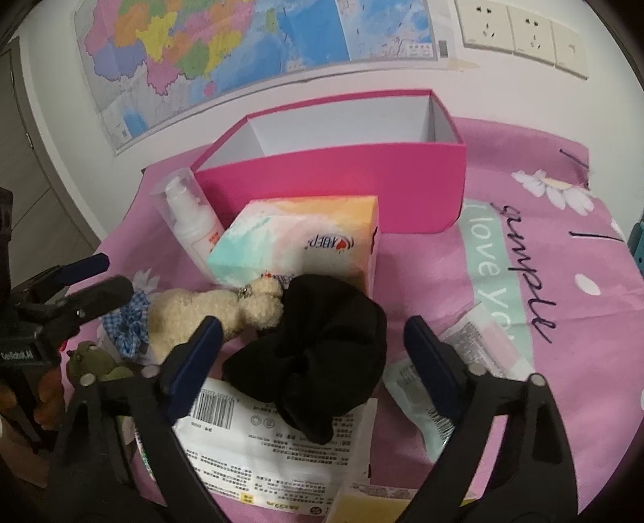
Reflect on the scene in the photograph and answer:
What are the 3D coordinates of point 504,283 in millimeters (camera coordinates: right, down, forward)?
(160, 25, 160)

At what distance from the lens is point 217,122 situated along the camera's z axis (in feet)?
1.451

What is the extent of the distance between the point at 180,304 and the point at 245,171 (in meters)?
0.133

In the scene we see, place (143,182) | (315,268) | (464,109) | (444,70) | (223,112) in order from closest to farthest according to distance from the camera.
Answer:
(315,268)
(444,70)
(464,109)
(223,112)
(143,182)

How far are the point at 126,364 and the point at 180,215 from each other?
0.173 metres

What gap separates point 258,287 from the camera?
0.554 ft

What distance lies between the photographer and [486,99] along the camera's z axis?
25.5 centimetres

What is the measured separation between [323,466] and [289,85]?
0.476 metres

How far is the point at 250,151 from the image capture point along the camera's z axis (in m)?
0.369

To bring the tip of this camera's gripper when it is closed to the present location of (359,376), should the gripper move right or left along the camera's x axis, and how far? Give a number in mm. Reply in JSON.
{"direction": "right", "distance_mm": 19}

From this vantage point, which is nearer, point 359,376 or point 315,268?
point 359,376

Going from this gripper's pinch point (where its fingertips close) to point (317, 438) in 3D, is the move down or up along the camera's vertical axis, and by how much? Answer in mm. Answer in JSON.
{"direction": "down", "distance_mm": 47}

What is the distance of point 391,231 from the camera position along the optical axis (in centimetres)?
23.3

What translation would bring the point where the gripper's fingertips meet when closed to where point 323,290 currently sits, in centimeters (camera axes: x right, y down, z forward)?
(0.5, -1.6, 0.6)

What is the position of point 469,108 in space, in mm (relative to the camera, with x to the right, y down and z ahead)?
(244, -224, 279)

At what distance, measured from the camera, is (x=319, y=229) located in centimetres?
17.8

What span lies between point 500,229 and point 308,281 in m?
0.202

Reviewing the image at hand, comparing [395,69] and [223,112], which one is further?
[223,112]

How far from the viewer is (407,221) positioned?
218 mm

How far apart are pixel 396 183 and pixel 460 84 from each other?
259 millimetres

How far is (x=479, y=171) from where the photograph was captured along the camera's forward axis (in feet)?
0.889

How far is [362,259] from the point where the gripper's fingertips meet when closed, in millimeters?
52

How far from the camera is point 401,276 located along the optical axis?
0.199m

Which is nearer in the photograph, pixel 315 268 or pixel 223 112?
pixel 315 268

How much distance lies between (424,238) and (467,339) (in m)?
0.108

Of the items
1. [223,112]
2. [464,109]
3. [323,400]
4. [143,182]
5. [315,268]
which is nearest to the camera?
[323,400]

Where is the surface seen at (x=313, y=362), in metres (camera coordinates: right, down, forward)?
(0.001, 0.049, 0.103)
